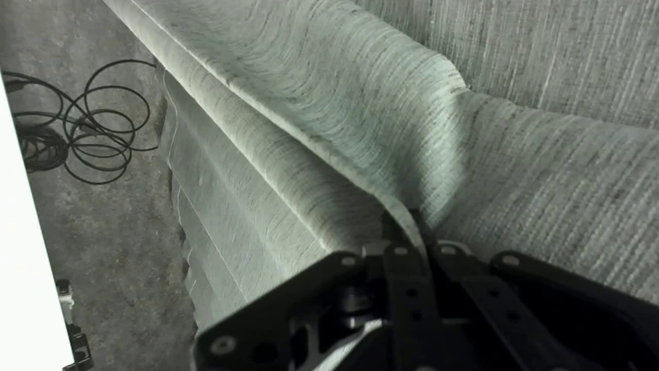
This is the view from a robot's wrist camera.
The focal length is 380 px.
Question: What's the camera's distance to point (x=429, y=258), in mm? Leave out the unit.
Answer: 128

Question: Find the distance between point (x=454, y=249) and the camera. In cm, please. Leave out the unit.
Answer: 12.8

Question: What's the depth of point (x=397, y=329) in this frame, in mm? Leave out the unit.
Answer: 83

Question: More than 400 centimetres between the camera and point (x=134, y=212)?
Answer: no

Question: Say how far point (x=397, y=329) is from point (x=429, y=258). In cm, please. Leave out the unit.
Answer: 4.9

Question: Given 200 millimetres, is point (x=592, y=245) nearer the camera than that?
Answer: yes

